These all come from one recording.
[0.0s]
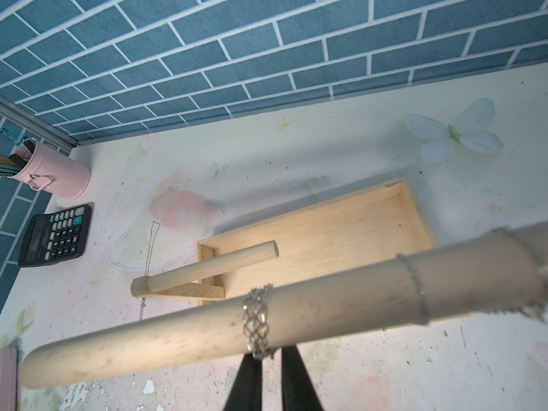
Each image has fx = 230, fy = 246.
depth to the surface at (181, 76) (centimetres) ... 44.2
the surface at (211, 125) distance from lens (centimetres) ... 50.1
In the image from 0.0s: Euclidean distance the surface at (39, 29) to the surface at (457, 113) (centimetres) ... 67.8
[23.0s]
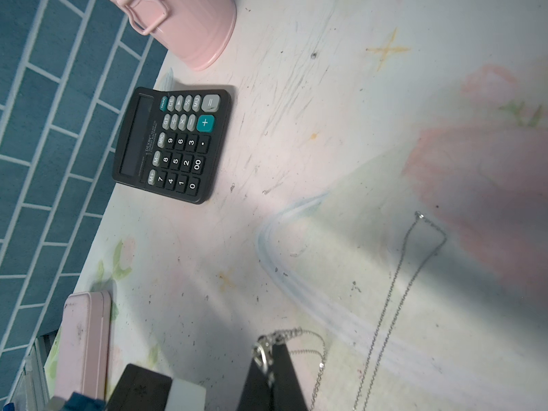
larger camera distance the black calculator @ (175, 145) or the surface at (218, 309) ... black calculator @ (175, 145)
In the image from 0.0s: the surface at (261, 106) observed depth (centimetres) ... 48.9
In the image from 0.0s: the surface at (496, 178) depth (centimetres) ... 29.6
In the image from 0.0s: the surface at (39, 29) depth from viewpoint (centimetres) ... 38.6
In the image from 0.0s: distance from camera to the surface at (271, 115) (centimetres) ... 45.5
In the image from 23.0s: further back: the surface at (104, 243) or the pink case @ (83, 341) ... surface at (104, 243)
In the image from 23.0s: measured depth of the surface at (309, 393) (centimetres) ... 15.9
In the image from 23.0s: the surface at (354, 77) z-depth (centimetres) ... 18.8
